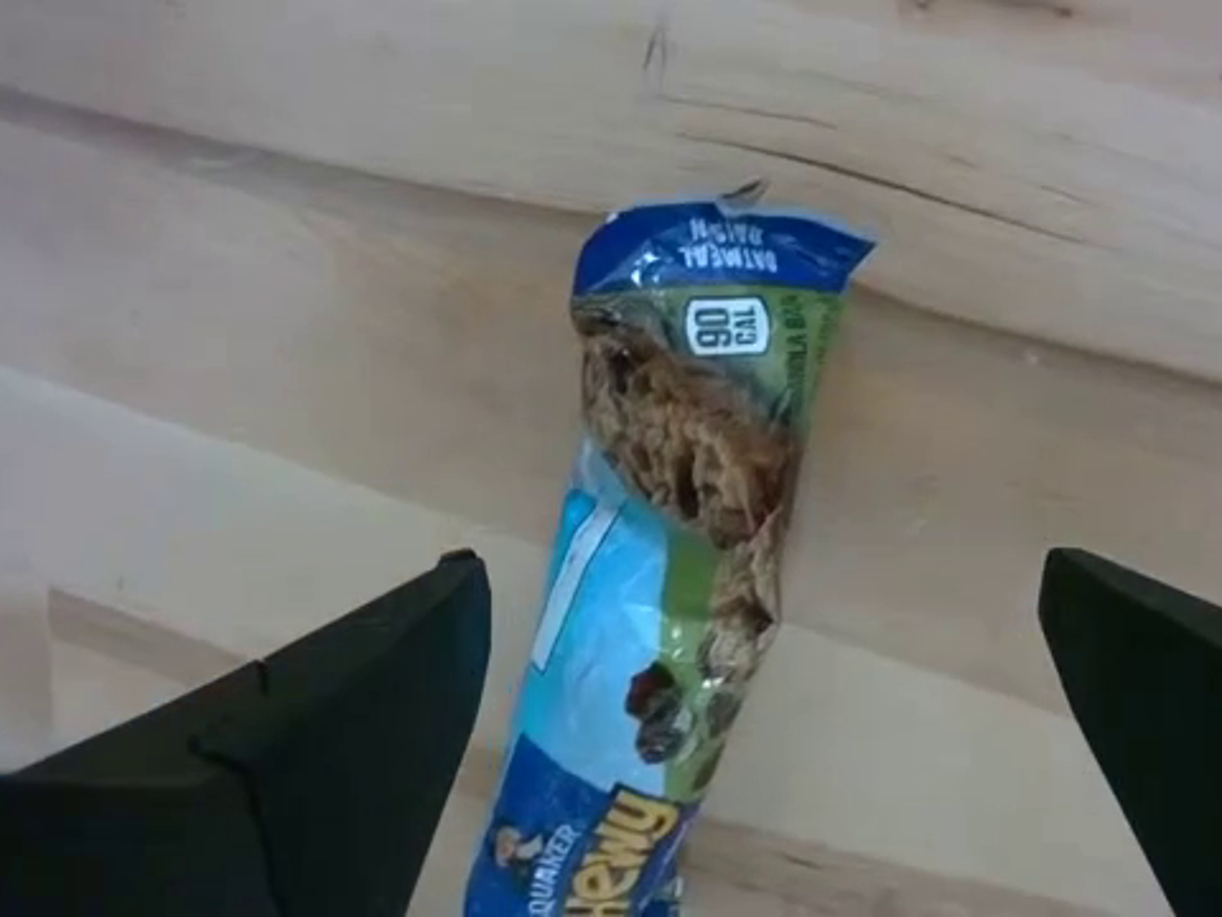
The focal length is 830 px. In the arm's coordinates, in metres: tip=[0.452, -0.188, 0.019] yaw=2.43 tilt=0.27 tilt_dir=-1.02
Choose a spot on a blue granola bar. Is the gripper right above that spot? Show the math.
Blue granola bar: at (675, 587)
Spot straight below the gripper: (815, 533)
Offset right in the image ≈ -0.017 m
Offset up in the image ≈ -0.003 m
Image right, in the arm's axes = (cos(yaw), sin(yaw)) = (cos(2.43), sin(2.43)) = (-0.757, 0.653)
Image up, in the arm's axes = (-sin(yaw), cos(yaw)) = (-0.653, -0.757)
Move = offset right · image right + offset up · image up = -0.017 · (-0.757, 0.653) + (-0.003) · (-0.653, -0.757) = (0.015, -0.009) m
Goal = tip + move = (0.452, -0.188) + (0.015, -0.009) = (0.467, -0.197) m
Length of the move = √(0.015² + (-0.009)²) = 0.017 m
Lined up (within 0.02 m)? 0.017 < 0.02, so yes
